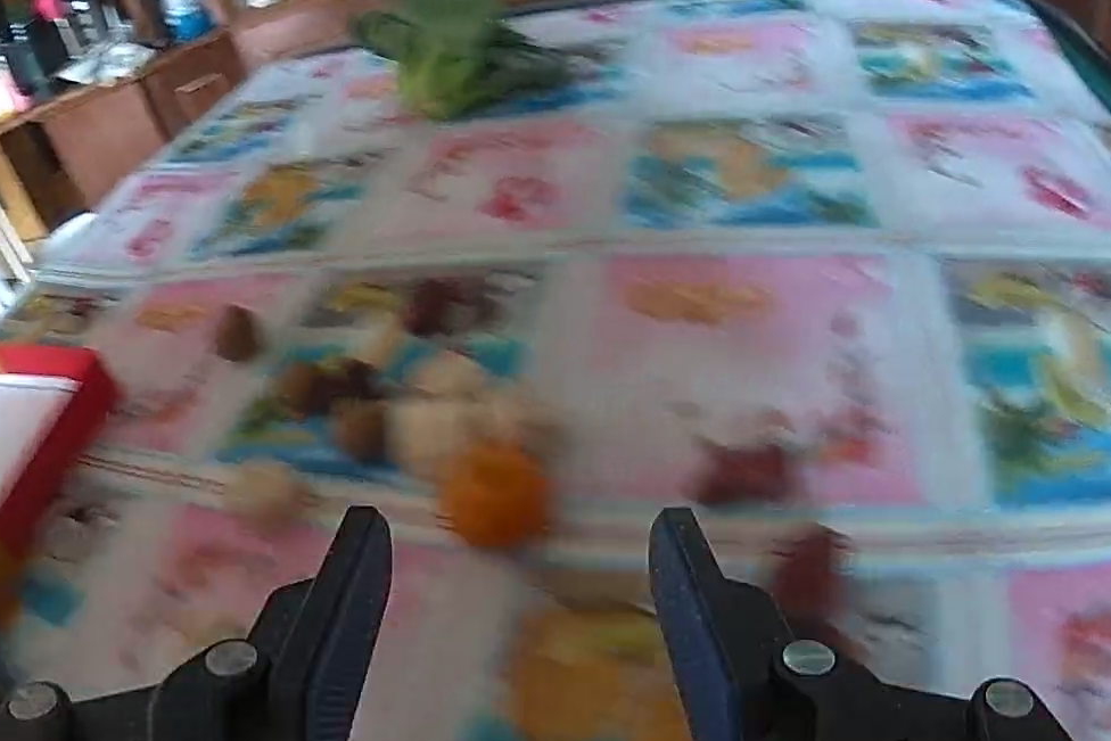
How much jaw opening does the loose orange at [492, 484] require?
Around 3.3 centimeters across.
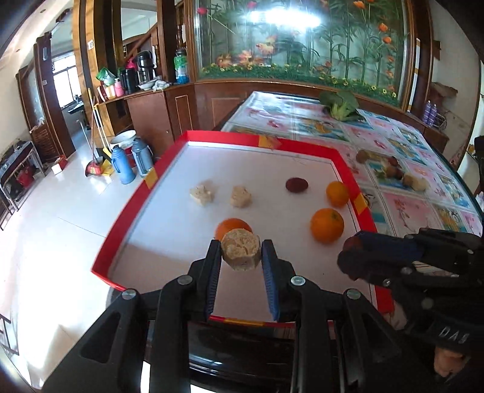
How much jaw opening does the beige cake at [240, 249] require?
Around 2.4 centimeters across.
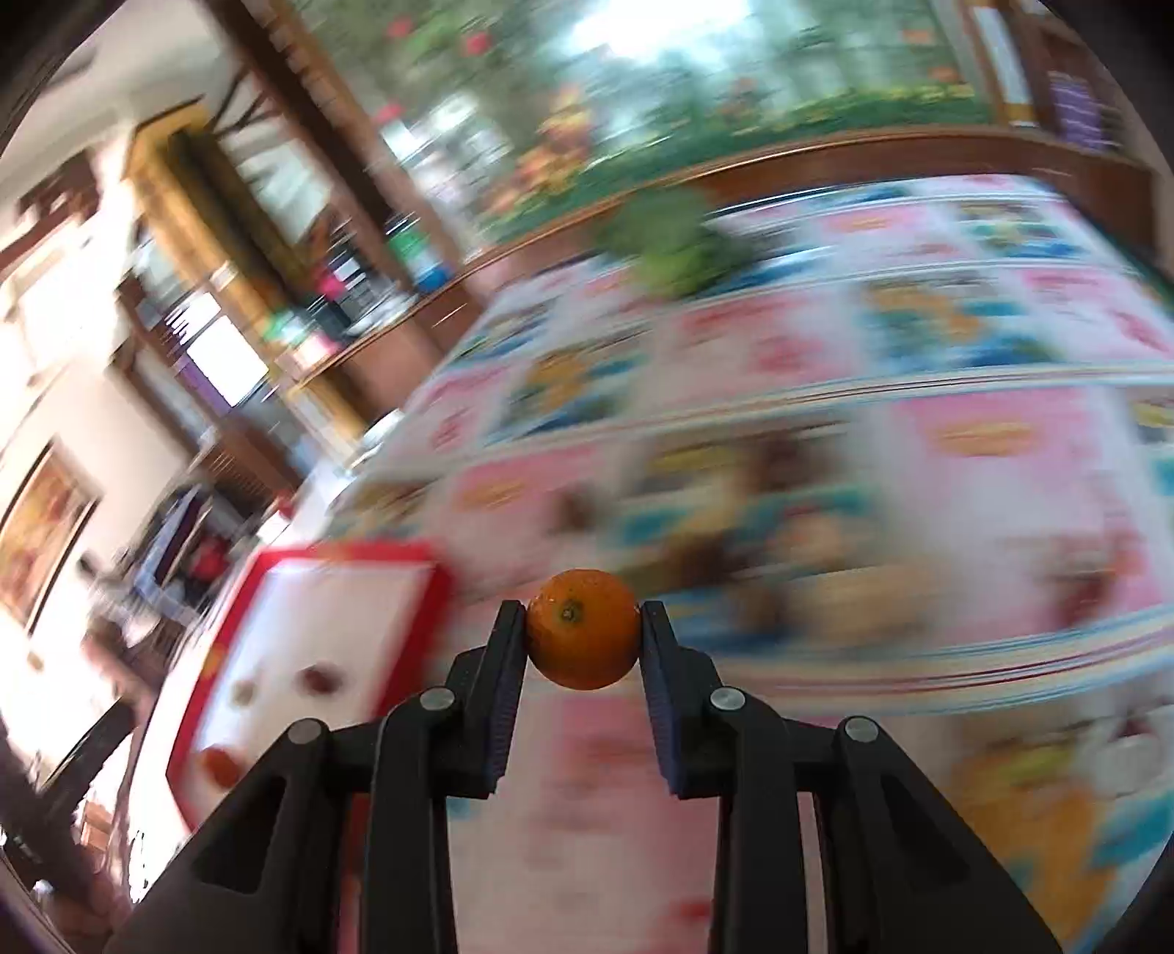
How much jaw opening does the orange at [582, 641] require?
Around 2.8 centimeters across.
